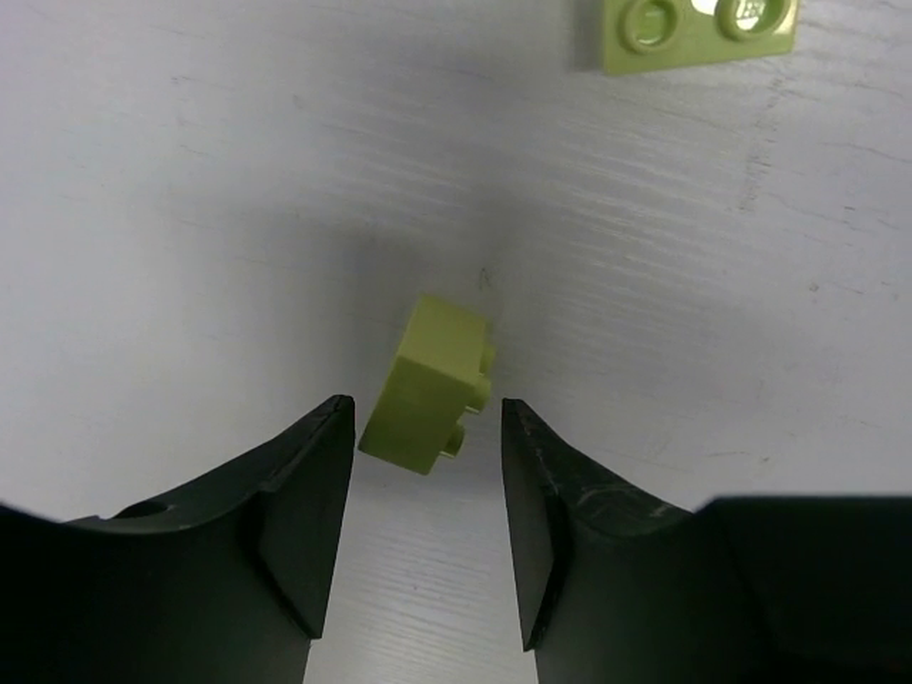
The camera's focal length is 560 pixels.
The true width of the lime-green lego at x=438, y=381 is 24 mm.
The depth at the lime-green lego at x=438, y=381 is 127 mm.
A ruler laid along the lime-green lego at x=438, y=381 would read about 43 mm.
